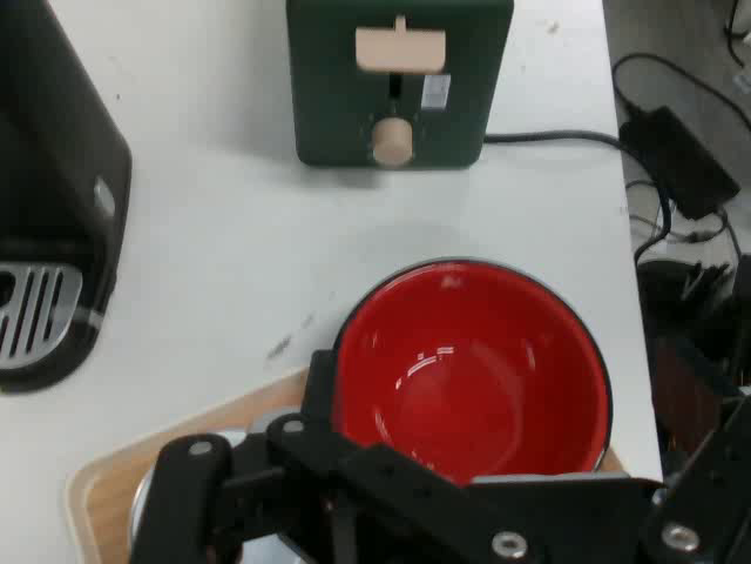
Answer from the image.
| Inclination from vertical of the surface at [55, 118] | 3° |
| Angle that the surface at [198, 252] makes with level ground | 0° |
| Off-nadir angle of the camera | 27° |
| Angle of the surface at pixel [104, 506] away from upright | 88° |
